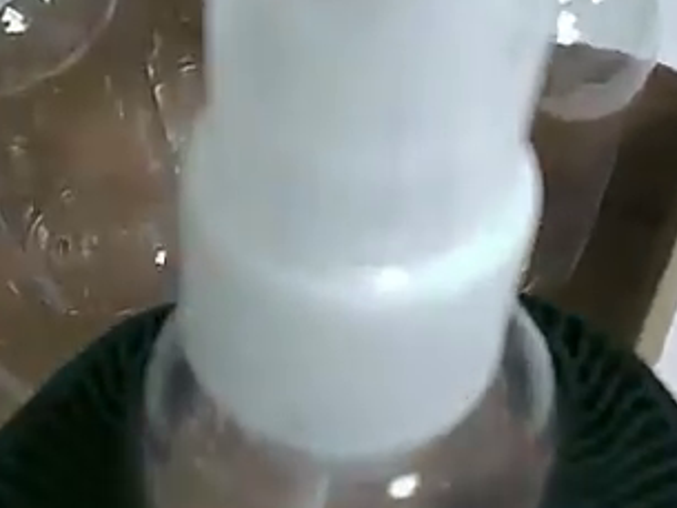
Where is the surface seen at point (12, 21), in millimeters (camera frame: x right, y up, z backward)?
(-52, 37, -160)

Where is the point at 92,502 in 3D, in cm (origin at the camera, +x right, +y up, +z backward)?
(-2.3, -2.3, -9.6)

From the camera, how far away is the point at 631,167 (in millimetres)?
227

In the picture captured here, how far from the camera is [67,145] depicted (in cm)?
23.5

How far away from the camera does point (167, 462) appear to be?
0.349ft

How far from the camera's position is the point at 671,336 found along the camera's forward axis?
8.91 inches

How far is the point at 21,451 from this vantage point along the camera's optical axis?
0.331 ft

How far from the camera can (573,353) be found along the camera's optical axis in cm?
11.5

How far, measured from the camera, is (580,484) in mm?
96

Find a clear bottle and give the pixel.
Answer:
(349, 500)

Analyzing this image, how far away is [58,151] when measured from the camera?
23.4 centimetres

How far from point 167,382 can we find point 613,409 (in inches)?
1.88
